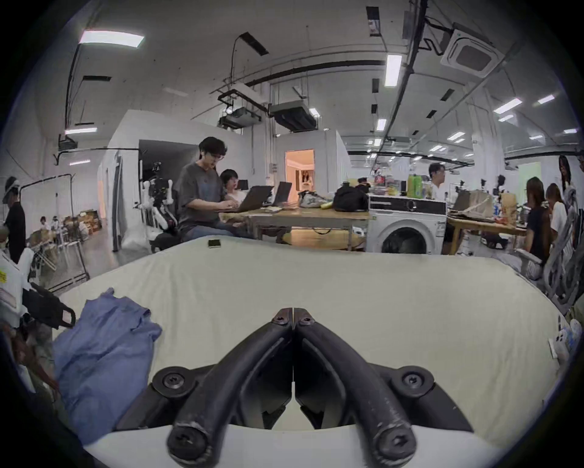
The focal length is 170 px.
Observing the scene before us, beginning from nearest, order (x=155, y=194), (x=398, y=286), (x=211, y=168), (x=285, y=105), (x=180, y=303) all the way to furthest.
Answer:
(x=180, y=303) < (x=398, y=286) < (x=211, y=168) < (x=155, y=194) < (x=285, y=105)

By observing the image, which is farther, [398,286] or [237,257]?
[237,257]

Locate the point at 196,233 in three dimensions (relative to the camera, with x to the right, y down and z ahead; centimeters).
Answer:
(-74.2, -0.4, 121.9)

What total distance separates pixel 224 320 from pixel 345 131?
8.421 m

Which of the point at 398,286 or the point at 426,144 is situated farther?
the point at 426,144

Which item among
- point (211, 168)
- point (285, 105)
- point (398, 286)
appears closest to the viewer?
point (398, 286)

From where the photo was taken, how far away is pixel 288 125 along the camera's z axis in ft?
16.717

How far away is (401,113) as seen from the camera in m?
5.535

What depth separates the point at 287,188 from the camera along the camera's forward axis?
1539 mm

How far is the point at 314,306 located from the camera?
42.4 cm

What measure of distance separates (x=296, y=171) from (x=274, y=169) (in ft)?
2.869

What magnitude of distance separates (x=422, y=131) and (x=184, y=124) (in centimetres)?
951.5

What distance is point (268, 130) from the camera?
5532 millimetres

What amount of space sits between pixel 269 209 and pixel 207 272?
1.895ft

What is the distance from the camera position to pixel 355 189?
1060mm

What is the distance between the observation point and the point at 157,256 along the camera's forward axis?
2.352ft

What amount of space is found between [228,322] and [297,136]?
658.4 centimetres

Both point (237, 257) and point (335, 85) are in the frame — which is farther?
point (335, 85)

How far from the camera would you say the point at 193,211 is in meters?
1.256

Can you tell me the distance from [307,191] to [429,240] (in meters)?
0.977

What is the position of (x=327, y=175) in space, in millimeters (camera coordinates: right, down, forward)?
(1257, -2070, 5811)

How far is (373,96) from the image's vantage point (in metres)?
5.064

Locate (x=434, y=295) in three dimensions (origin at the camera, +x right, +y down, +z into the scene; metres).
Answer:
(0.446, 0.191, 0.396)
